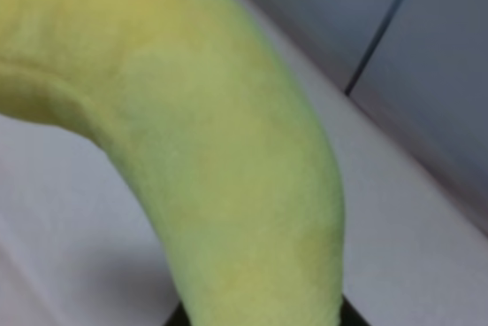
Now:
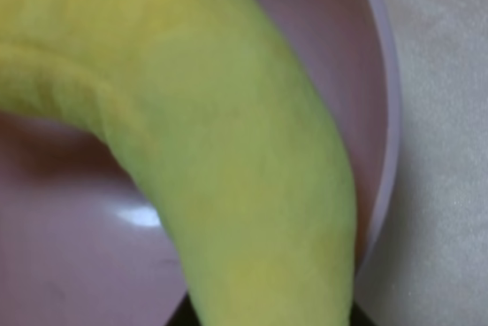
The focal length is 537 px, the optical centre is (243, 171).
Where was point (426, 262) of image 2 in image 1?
out of view
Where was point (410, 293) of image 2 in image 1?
out of view
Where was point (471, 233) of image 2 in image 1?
out of view
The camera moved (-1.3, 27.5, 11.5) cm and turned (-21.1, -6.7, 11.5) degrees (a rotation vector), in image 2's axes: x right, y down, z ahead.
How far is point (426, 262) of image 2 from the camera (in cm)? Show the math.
Same point in image 1: out of view, so can't triangulate
Estimated depth ≈ 19.6 cm
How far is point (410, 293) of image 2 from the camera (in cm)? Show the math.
Same point in image 1: out of view, so can't triangulate
Estimated depth ≈ 19.7 cm
